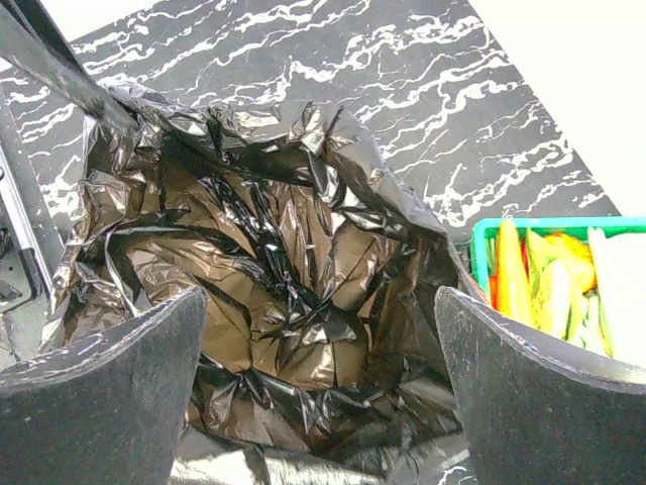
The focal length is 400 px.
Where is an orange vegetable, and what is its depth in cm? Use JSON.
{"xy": [512, 285], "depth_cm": 44.5}
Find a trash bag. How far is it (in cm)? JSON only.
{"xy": [273, 207], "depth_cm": 32.2}
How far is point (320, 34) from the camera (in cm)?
60.4
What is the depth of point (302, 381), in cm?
25.4
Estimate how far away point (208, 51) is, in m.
0.60
